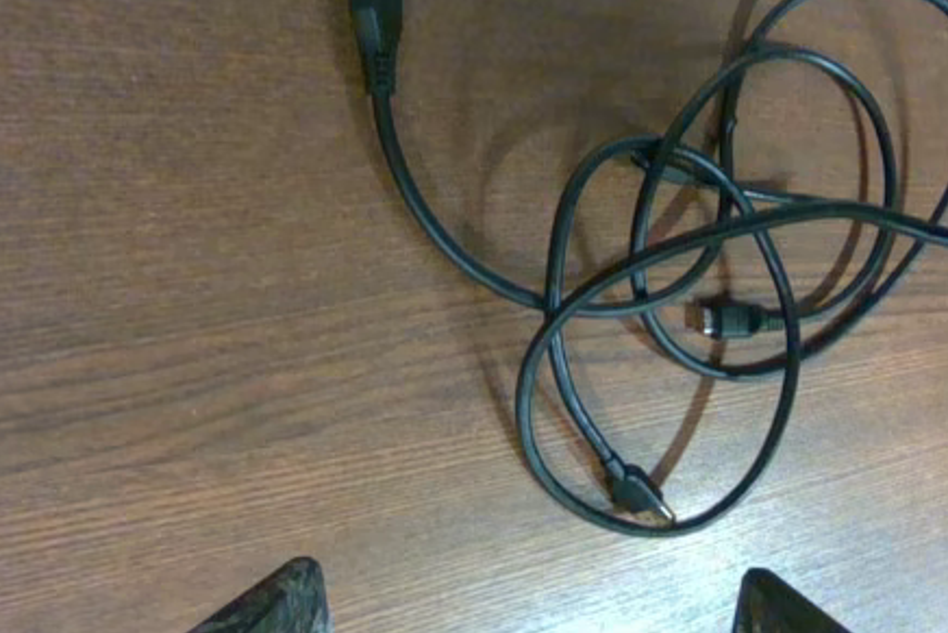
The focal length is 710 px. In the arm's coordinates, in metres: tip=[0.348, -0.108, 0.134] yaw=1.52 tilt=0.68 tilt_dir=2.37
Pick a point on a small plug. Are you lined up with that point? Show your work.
Small plug: at (372, 5)
Going straight down, the gripper lands at: (325, 469)
Gap right in the image: about 0.008 m
Gap up in the image: about 0.146 m
Image right, in the arm's axes = (cos(yaw), sin(yaw)) = (cos(1.52), sin(1.52)) = (0.051, 0.999)
Image up, in the arm's axes = (-sin(yaw), cos(yaw)) = (-0.999, 0.051)
Move = gap right * image right + gap up * image up = 0.008 * (0.051, 0.999) + 0.146 * (-0.999, 0.051) = (-0.145, 0.015) m
Goal = tip + move = (0.348, -0.108) + (-0.145, 0.015) = (0.203, -0.093) m
Length of the move = sqrt((-0.145)^2 + 0.015^2) = 0.146 m
Lined up (within 0.02 m)? 0.146 >= 0.02, so no
